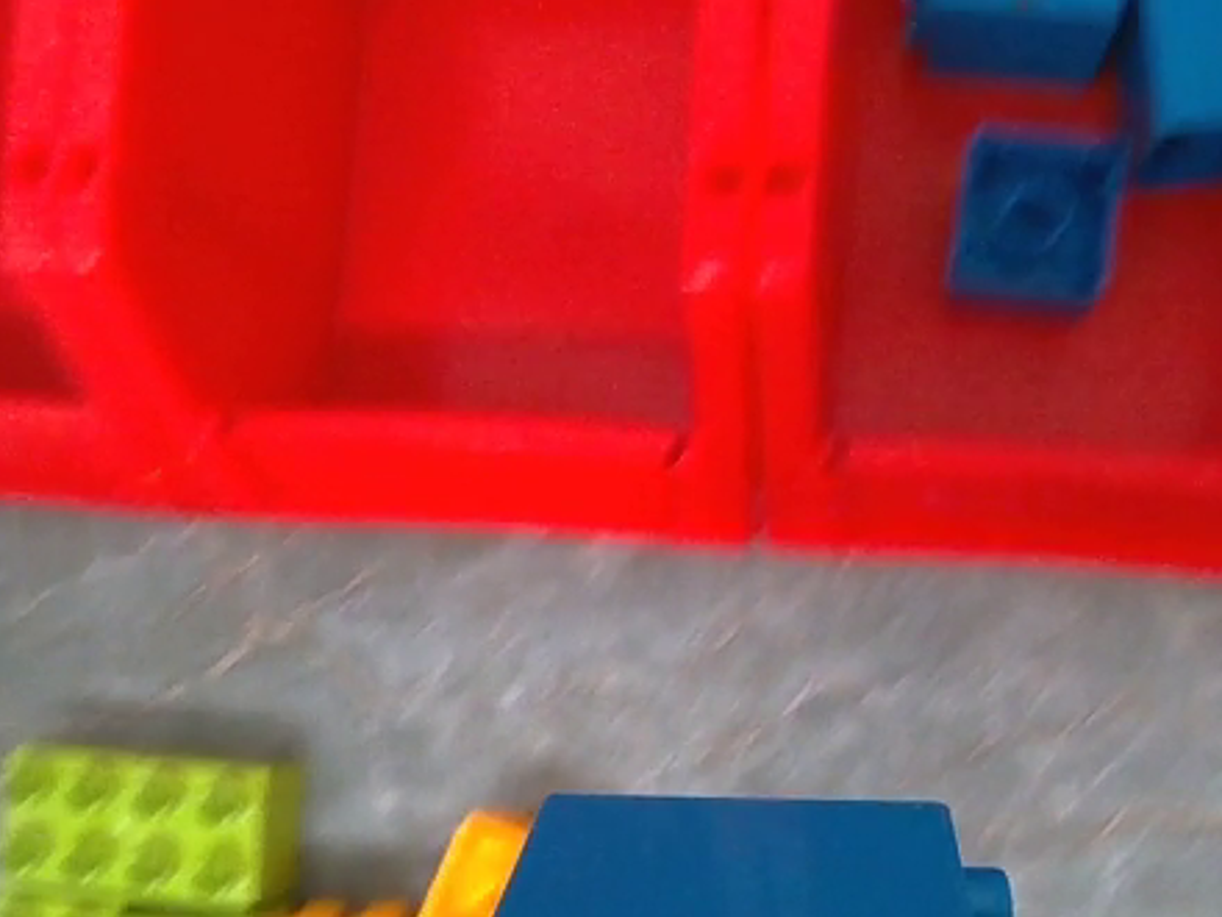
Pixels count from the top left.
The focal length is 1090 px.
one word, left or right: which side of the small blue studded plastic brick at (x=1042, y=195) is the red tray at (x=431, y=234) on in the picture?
left
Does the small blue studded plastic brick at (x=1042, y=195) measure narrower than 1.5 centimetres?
no
